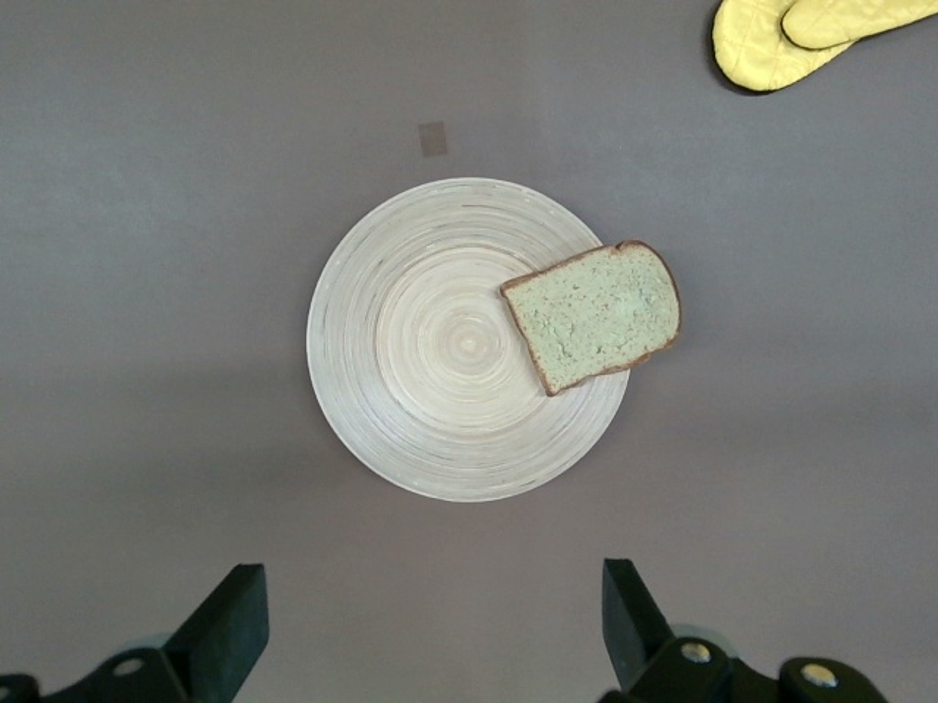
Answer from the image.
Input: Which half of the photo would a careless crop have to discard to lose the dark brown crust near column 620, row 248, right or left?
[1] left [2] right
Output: 2
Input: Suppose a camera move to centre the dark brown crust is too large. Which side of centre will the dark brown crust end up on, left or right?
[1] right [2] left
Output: 2
